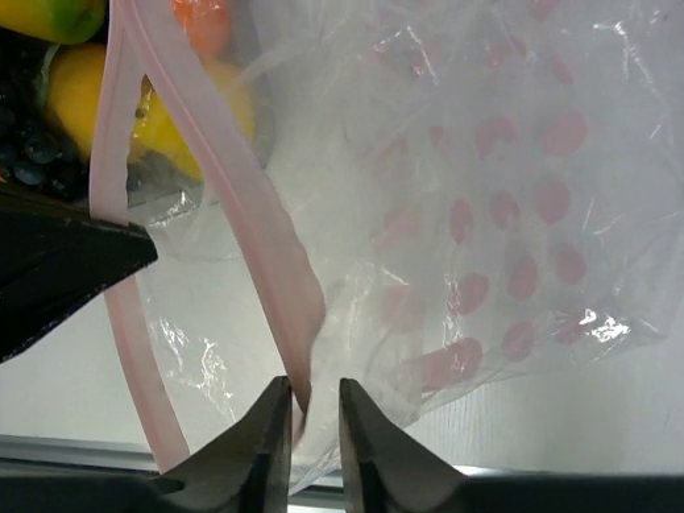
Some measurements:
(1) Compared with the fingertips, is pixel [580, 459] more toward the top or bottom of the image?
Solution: bottom
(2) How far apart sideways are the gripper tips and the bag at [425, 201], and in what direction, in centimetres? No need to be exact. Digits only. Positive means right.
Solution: +7
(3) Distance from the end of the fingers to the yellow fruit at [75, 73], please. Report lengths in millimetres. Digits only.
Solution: 270
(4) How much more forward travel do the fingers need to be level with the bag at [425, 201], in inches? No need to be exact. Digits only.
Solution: 8
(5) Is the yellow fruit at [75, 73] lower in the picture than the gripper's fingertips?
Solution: no
